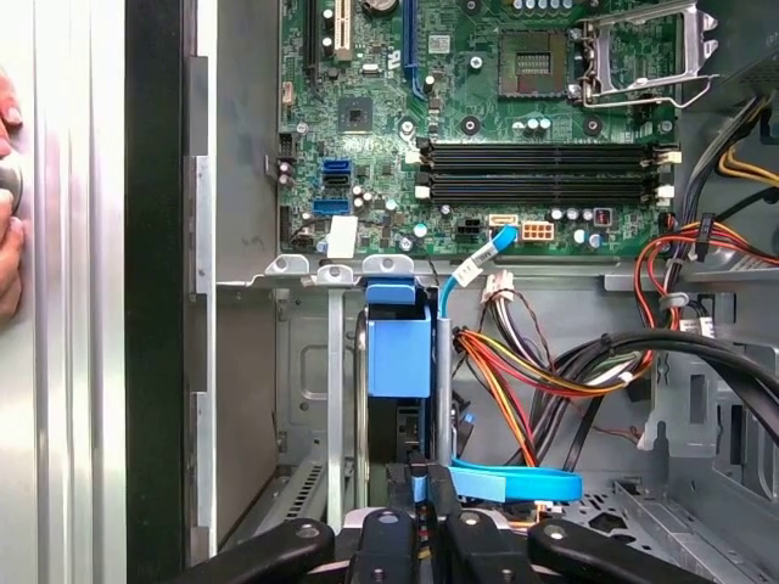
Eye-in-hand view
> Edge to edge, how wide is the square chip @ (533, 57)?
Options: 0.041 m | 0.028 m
0.041 m
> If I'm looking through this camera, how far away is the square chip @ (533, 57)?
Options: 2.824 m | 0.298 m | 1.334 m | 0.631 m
0.298 m
